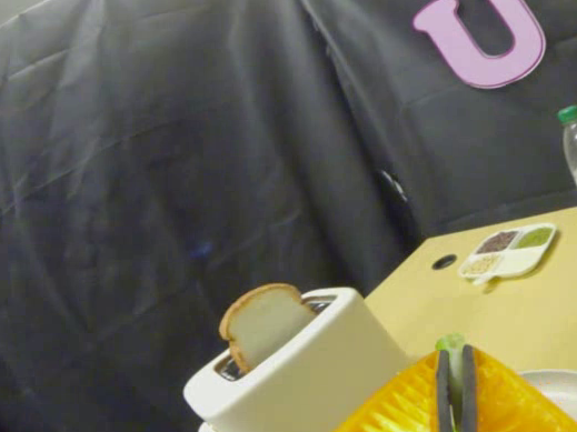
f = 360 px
white toaster position in the image: (302,372)
the spot at pixel (292,108) z-depth: 41.3 inches
